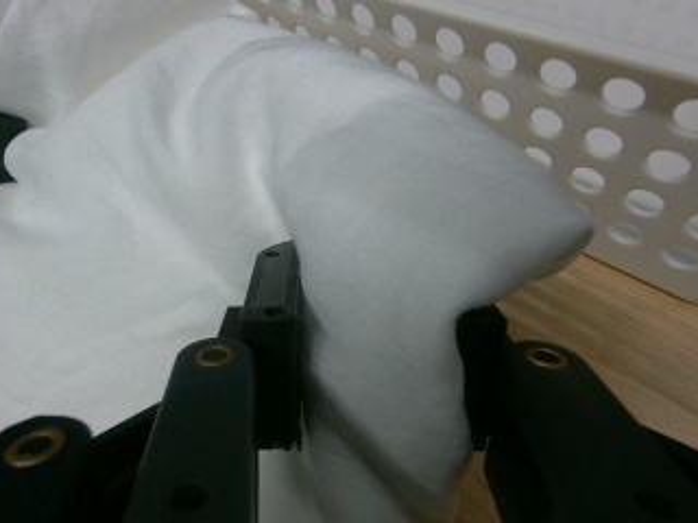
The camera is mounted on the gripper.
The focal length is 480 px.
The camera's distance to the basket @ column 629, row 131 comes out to 119 mm.
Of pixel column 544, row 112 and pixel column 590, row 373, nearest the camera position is pixel column 590, row 373.
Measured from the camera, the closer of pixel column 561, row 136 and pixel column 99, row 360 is pixel column 99, row 360.
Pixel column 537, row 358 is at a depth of 74 mm.
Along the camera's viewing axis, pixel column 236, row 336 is 80 mm out.
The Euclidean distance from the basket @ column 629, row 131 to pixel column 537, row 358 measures 75 mm.
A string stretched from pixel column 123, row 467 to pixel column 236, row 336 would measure 27 mm.
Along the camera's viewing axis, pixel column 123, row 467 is 62 mm out.
